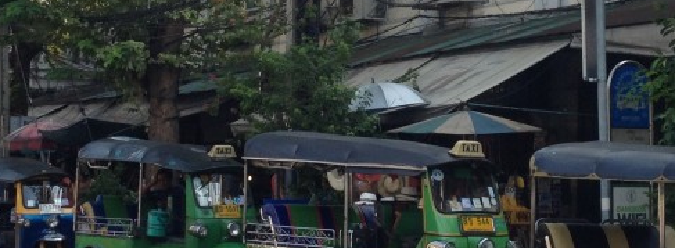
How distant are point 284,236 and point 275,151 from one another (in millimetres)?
905

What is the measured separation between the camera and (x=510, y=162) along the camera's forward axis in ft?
75.7

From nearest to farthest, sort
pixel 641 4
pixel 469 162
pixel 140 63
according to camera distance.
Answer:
1. pixel 469 162
2. pixel 641 4
3. pixel 140 63

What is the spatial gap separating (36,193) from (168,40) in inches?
129

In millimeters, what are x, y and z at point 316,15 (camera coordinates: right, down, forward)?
(-286, -1497, 19851)

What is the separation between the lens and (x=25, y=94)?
29.9 meters

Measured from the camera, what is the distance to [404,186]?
1501 centimetres

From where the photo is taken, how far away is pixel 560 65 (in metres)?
21.4

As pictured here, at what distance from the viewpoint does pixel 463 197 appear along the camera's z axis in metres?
14.0

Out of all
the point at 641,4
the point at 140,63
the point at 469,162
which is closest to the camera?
the point at 469,162

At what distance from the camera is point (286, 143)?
15303 millimetres

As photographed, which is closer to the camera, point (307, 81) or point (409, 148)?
point (409, 148)

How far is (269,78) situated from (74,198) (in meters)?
4.42

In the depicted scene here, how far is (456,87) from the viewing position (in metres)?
18.4

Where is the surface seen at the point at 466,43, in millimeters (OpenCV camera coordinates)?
(1859, -1158, 20599)

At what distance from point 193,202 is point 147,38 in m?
6.00

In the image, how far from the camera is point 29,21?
23.7 meters

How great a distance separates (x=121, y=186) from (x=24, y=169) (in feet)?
7.12

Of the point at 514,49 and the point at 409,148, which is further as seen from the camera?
the point at 514,49

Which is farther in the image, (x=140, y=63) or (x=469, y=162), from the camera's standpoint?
(x=140, y=63)

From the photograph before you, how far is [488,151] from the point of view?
2302cm

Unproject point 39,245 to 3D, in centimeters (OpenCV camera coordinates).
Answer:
(-441, 181, 2158)

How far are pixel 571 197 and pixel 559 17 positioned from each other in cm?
296
